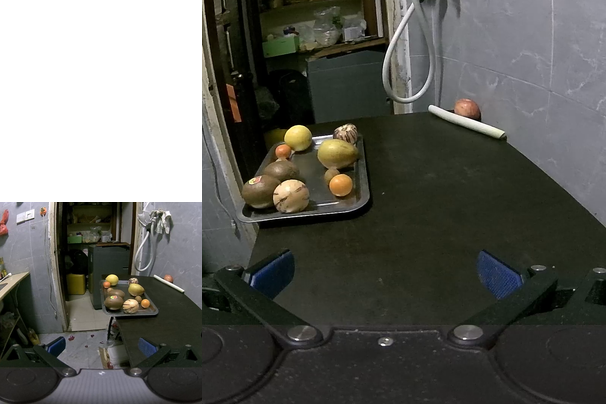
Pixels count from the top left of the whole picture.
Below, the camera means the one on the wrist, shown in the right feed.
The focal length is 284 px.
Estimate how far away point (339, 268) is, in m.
0.304
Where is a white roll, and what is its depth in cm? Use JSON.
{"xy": [465, 122], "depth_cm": 63.7}
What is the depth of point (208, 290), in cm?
7.3
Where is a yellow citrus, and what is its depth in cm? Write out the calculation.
Position in the image: (298, 137)
Opposite edges: (287, 145), (310, 131)
Apparent size = √((310 - 287)² + (145 - 131)²) = 27 px
True size ≈ 5.6 cm
Depth = focal length × true size / apparent size = 284 × 5.6 / 27 = 58.9 cm
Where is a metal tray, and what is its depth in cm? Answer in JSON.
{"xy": [361, 204], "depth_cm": 38.7}
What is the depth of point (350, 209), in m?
0.379
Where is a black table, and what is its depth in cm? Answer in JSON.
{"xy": [458, 195], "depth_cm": 41.4}
